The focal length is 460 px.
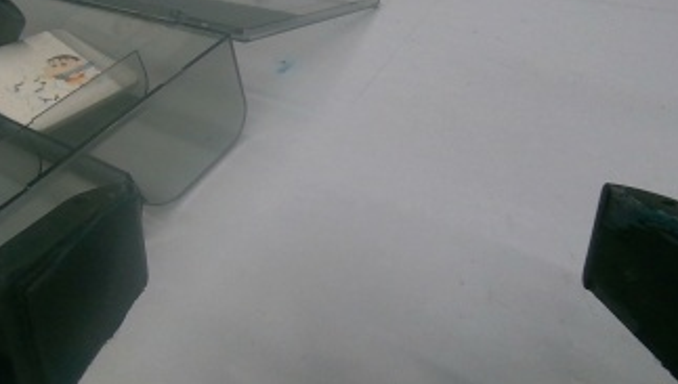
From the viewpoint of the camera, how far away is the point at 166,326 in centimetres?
13.7

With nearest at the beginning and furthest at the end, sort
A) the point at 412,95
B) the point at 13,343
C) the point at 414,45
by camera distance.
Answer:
the point at 13,343 → the point at 412,95 → the point at 414,45

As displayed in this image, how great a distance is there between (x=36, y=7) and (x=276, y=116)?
139mm

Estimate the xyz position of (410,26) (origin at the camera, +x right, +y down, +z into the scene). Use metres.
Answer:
(0.039, -0.090, 0.247)

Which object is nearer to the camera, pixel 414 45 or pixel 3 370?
pixel 3 370

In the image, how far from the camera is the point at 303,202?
16.7 centimetres

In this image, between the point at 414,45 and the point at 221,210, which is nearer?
the point at 221,210

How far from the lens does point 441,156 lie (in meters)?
0.178

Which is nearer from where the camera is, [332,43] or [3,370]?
[3,370]

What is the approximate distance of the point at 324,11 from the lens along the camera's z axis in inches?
10.22

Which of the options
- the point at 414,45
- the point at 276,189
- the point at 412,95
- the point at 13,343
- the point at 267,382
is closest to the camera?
the point at 13,343

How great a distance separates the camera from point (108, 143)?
0.454ft

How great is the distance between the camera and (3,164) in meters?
0.193

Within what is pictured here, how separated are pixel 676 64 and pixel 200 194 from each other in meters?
0.216

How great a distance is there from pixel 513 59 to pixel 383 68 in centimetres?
6.2

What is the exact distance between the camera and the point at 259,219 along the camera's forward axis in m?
0.163

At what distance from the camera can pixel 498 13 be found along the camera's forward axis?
0.818ft

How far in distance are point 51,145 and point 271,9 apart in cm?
15.5

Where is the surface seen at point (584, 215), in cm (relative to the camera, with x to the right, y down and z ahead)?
(8.2, 0.8, 15.5)

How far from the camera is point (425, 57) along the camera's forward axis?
225 millimetres

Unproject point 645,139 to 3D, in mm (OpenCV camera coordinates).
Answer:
(118, -20, 177)

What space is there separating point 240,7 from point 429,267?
0.214 metres

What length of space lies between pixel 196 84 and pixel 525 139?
12.7cm
